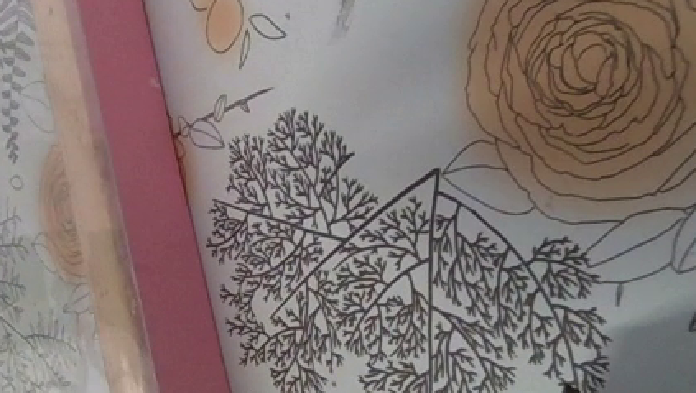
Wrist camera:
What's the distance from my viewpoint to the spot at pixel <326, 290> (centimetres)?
13.1 centimetres from the camera.
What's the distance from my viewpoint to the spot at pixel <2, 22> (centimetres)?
21.2 centimetres from the camera.
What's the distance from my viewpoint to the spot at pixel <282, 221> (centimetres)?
13.8 centimetres from the camera.
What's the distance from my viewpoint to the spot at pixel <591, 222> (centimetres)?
9.9 centimetres from the camera.
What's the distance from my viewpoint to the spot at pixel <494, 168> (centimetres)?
10.8 centimetres from the camera.
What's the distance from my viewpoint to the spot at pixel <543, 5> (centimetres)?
10.1 centimetres from the camera.
